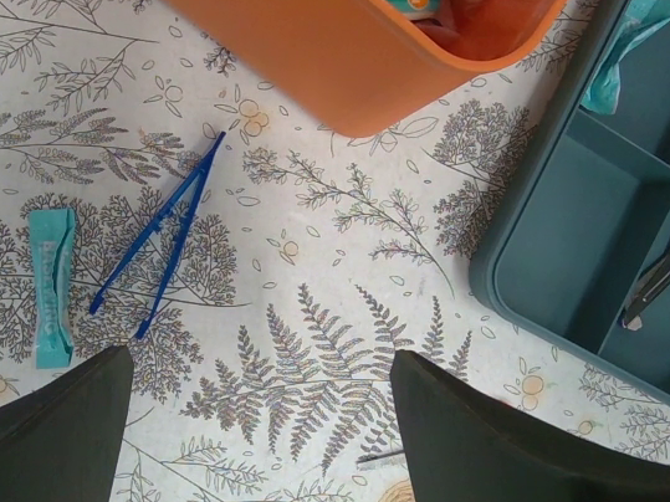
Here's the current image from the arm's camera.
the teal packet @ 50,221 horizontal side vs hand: Left.
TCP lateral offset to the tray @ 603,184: 184 mm right.
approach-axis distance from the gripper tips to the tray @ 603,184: 151 mm.
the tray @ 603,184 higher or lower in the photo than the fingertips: Higher.
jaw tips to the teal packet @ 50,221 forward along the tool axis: 106 mm.
